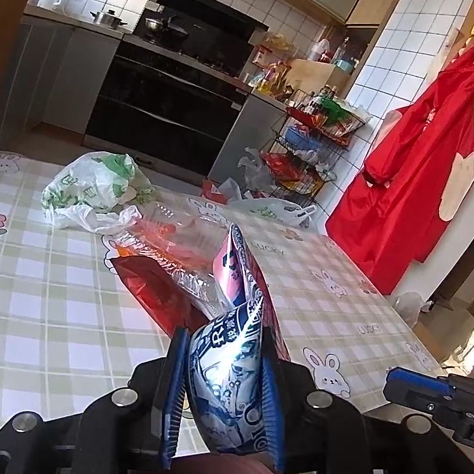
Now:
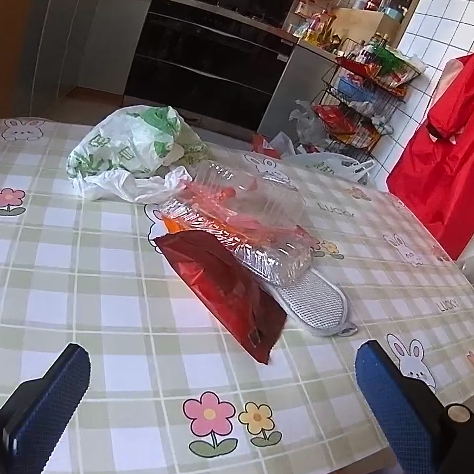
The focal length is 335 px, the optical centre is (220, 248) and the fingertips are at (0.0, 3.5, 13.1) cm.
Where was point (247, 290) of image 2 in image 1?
[180, 302]
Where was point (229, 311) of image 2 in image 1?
[165, 316]
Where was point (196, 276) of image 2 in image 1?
[140, 288]
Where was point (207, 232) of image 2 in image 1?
[151, 257]
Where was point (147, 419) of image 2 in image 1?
[100, 391]
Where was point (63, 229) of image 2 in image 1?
[38, 249]
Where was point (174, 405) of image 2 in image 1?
[121, 382]
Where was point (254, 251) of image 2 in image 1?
[187, 274]
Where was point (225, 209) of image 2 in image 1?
[166, 241]
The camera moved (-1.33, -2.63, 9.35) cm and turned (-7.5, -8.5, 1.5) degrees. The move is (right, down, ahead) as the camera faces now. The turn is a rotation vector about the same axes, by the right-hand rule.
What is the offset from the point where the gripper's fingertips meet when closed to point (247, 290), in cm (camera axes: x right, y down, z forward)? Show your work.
In image 1: (180, 302)
Lens distortion: small
Corrected for the turn = (180, 302) rotated by (7.5, 8.5, -1.5) degrees = (231, 258)
Parallax in y = 258 − 290 = -32 px
Pixels from centre = 258 − 248 = 10 px
Depth = (focal length × move down − pixels from centre × move ahead) / parallax = (335 × (-2.63) − 10 × 9.35) / (-32) = (-881.05 − 93.5) / (-32) = -974.55 / (-32) = 30.5 cm
Right of the camera = (x − centre x) × depth / focal length = (247 − 220) × 30.5 / 335 = 2.5 cm
Down from the camera = (y − centre y) × depth / focal length = (290 − 248) × 30.5 / 335 = 3.8 cm
From the fingertips = (right, down, depth) − fingertips = (2.5, 3.8, 30.5) − (0.0, 3.5, 13.1) = (2.5, 0.3, 17.4) cm
Would closing now pinch that exact spot? no
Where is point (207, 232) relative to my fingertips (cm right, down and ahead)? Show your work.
In image 1: (151, 257)
Lens distortion: too large to triangulate
Estimated depth ≈ 36.7 cm
Right of the camera = (x − centre x) × depth / focal length = (207 − 220) × 36.7 / 335 = -1.4 cm
Down from the camera = (y − centre y) × depth / focal length = (232 − 248) × 36.7 / 335 = -1.8 cm
From the fingertips = (right, down, depth) − fingertips = (-1.4, -1.8, 36.7) − (0.0, 3.5, 13.1) = (-1.4, -5.3, 23.6) cm
Would closing now pinch that exact spot? no
